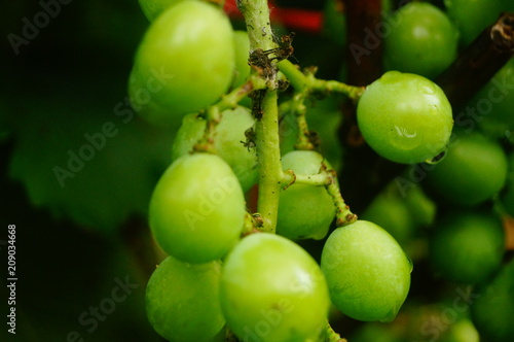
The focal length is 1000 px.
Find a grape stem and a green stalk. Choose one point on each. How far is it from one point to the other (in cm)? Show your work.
Grape stem: at (222, 106), depth: about 17.1 cm
Green stalk: at (268, 162), depth: about 17.6 cm
Gap across the image: about 1.2 cm
Depth gap = 17.6 - 17.1 = 0.5 cm
Total distance = sqrt(gap across the image^2 + depth gap^2) = sqrt(1.2^2 + 0.5^2) = 1.3 cm
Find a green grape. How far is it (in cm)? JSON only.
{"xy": [197, 208], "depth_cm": 16.0}
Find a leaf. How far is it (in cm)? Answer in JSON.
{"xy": [87, 159], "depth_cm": 28.2}
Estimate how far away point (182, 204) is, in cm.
16.0
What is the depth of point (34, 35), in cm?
27.8
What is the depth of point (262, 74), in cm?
17.4
